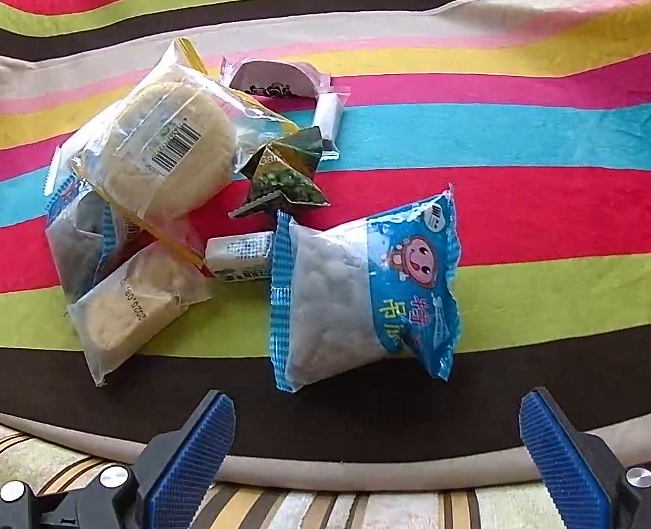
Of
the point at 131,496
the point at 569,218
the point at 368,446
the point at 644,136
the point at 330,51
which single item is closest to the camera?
the point at 131,496

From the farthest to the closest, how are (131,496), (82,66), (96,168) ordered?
1. (82,66)
2. (96,168)
3. (131,496)

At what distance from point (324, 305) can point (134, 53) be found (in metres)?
0.394

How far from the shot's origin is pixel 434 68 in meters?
0.286

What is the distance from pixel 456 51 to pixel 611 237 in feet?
0.697

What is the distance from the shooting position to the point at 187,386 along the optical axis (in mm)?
176

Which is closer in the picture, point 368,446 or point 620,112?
point 368,446

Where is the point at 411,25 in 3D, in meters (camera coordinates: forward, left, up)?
(0.331, -0.075, 0.232)

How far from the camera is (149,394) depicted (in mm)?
177

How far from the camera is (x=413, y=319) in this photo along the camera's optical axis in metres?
0.136

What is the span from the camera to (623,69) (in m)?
0.231

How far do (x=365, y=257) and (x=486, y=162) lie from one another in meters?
0.125

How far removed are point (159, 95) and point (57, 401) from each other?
6.81 inches

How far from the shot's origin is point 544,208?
0.655ft

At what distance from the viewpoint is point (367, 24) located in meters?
0.339

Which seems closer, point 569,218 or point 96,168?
point 96,168

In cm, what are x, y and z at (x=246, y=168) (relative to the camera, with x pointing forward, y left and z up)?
(19.9, 4.1, 4.9)

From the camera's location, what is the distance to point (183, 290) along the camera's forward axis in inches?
7.41

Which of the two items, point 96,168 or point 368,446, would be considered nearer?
point 368,446

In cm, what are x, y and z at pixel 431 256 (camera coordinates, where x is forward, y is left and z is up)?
(14.8, -4.0, 0.3)

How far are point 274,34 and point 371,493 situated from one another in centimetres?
38.7

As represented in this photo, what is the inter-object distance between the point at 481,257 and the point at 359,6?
320mm

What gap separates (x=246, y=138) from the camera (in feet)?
0.635
